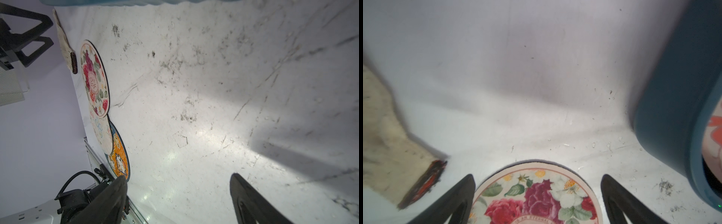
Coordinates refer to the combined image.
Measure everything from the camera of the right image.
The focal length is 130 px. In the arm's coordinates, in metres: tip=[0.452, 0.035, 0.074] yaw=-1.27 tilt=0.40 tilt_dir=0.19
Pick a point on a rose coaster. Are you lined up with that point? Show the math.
Rose coaster: pixel (537, 197)
Spot straight below the gripper: (538, 153)
Error right in the image: about -0.001 m
Error up in the image: about -0.053 m
Image right, in the arm's axes = (cos(yaw), sin(yaw)) = (cos(-1.27), sin(-1.27)) = (0.296, -0.955)
Image up, in the arm's axes = (-sin(yaw), cos(yaw)) = (0.955, 0.296)
Move = error right * image right + error up * image up = -0.001 * (0.296, -0.955) + (-0.053) * (0.955, 0.296) = (-0.051, -0.015) m
New position = tip + move = (0.452, 0.035) + (-0.051, -0.015) = (0.401, 0.020) m
Length of the move = sqrt((-0.051)^2 + (-0.015)^2) = 0.053 m
Lined up (within 0.02 m)? 0.053 >= 0.02, so no
